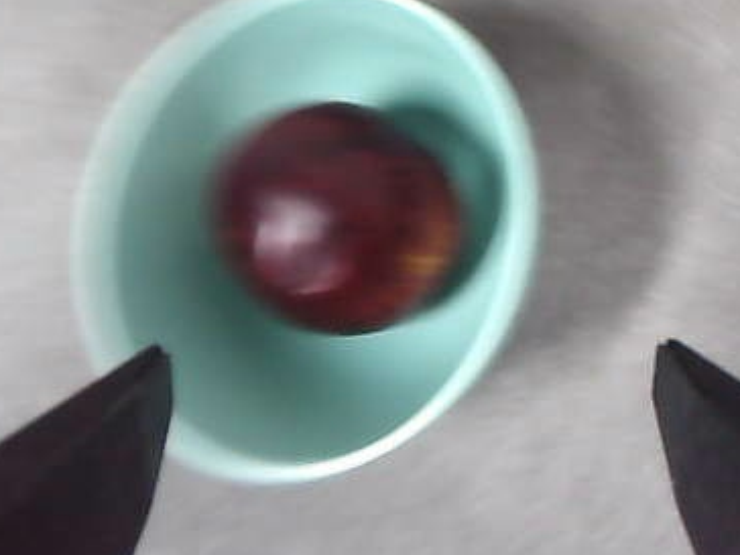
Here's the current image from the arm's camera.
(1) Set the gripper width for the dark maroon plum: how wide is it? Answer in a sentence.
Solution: It's about 6 centimetres across.
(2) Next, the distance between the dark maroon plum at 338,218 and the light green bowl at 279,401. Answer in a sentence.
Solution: That's roughly 6 centimetres.
